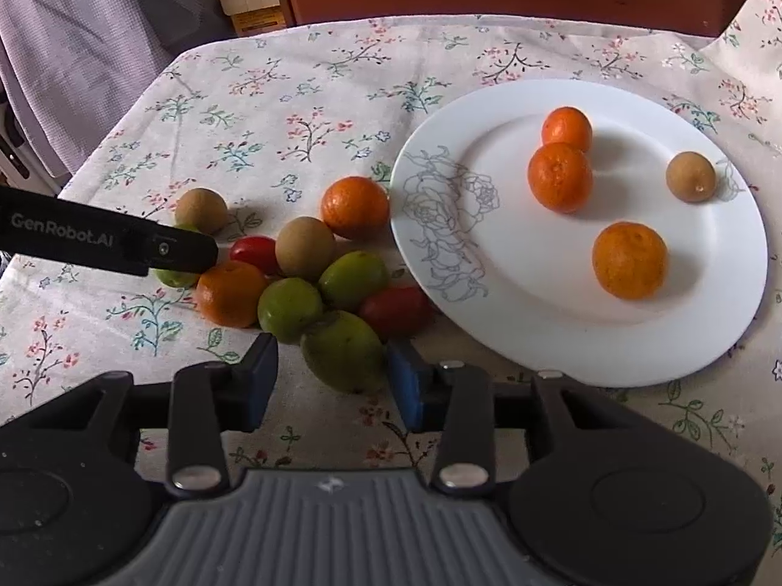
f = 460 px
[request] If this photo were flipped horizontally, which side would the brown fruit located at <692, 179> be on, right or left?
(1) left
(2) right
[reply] (1) left
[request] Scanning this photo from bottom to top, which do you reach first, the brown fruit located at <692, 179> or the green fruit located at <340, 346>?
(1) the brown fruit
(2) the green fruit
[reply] (2) the green fruit
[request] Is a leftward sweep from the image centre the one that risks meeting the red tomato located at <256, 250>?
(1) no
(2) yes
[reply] (2) yes
